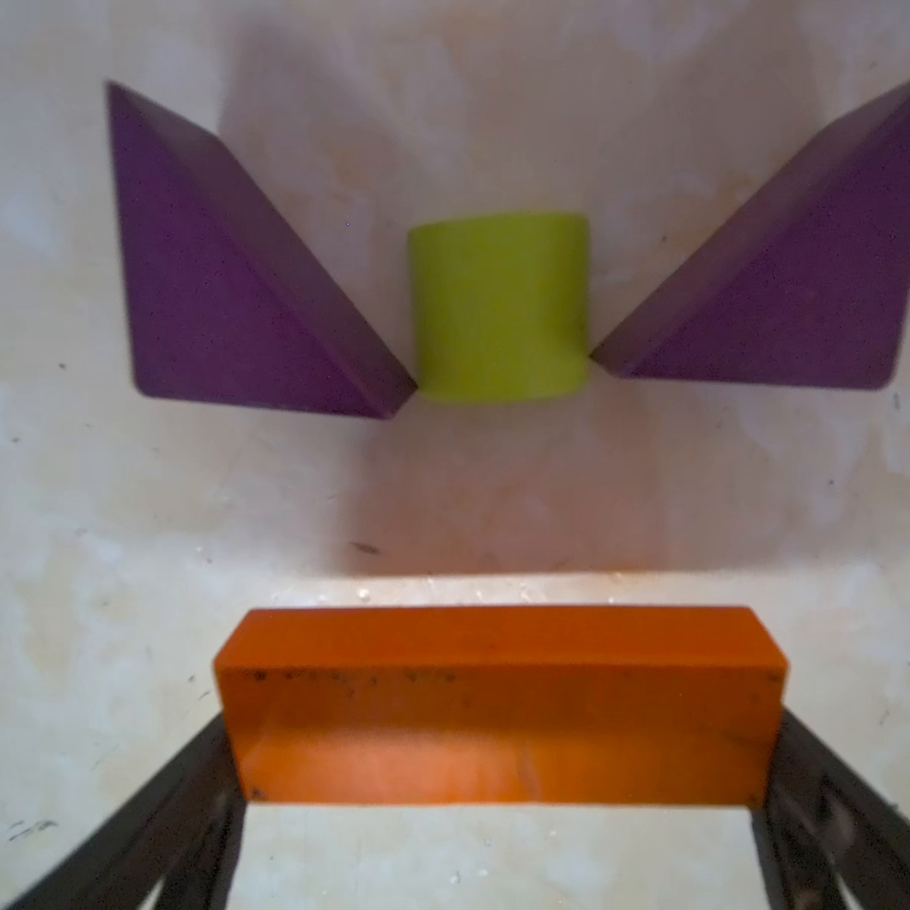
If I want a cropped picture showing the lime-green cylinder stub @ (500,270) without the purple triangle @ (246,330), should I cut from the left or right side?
left
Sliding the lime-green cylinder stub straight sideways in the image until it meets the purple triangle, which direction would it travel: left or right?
left
